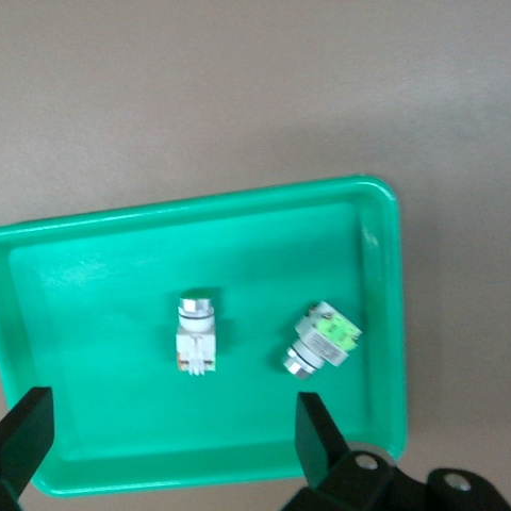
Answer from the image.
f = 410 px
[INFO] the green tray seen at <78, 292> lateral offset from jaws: 9.6 cm to the left
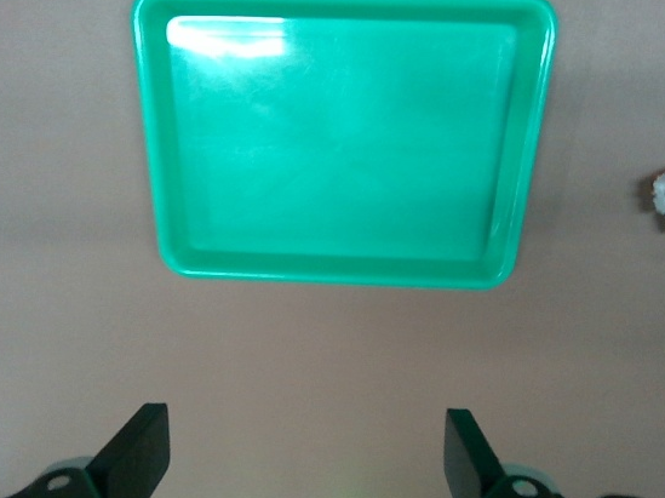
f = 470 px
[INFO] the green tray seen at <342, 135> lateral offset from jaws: 1.4 cm to the right
